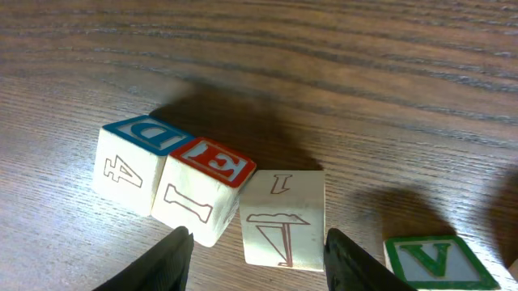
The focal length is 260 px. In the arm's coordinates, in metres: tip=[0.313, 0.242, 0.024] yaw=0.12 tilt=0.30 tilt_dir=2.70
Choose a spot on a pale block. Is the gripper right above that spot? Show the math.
Pale block: at (282, 217)
Spot straight below the gripper: (259, 234)
Offset right in the image ≈ 0.008 m
Offset up in the image ≈ 0.008 m
Image right, in the arm's axes = (cos(yaw), sin(yaw)) = (cos(0.12), sin(0.12)) = (0.993, 0.120)
Image up, in the arm's axes = (-sin(yaw), cos(yaw)) = (-0.120, 0.993)
Move = offset right · image right + offset up · image up = 0.008 · (0.993, 0.120) + 0.008 · (-0.120, 0.993) = (0.007, 0.009) m
Goal = tip + move = (0.313, 0.242) + (0.007, 0.009) = (0.320, 0.251) m
Length of the move = √(0.007² + 0.009²) = 0.011 m
Lined up (within 0.02 m)? 0.011 < 0.02, so yes
